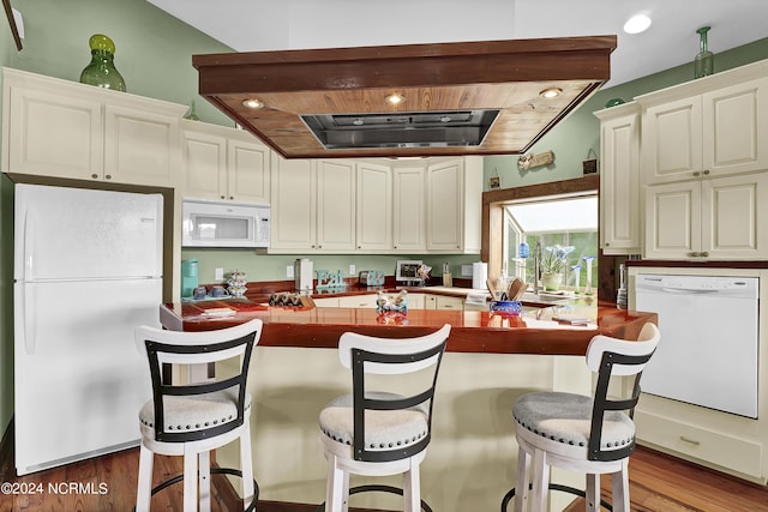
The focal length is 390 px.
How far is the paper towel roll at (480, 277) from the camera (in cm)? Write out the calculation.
Edge pixels: (479, 261), (479, 289)
Physical size ~ 32.0 cm
Size in the image = 289 - 261 = 28 px
Distance from the camera = focal length * physical size / size in the image = 390 * 32.0 / 28 = 445.7 cm
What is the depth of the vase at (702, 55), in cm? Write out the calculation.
Edge pixels: (704, 26), (704, 77)
Physical size ~ 35.9 cm
Size in the image = 77 - 26 = 51 px
Distance from the camera = focal length * physical size / size in the image = 390 * 35.9 / 51 = 274.5 cm
